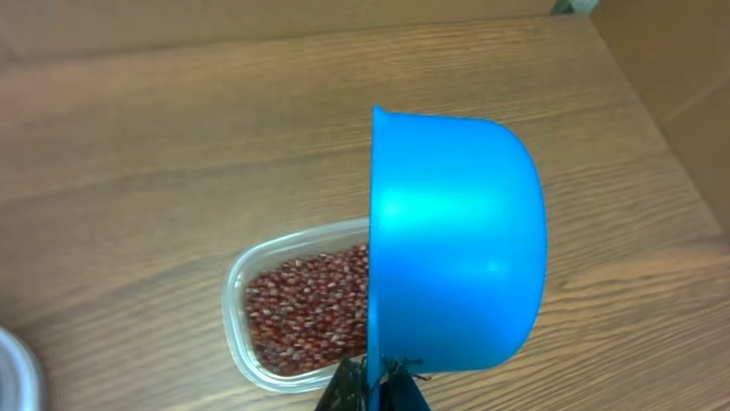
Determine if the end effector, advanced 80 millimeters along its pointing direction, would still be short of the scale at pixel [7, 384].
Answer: yes
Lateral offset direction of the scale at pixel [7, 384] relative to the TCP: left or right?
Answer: I'm going with left.
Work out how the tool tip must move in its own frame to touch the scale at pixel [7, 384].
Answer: It's 260 millimeters left, 143 millimeters down and 144 millimeters forward in the gripper's frame.
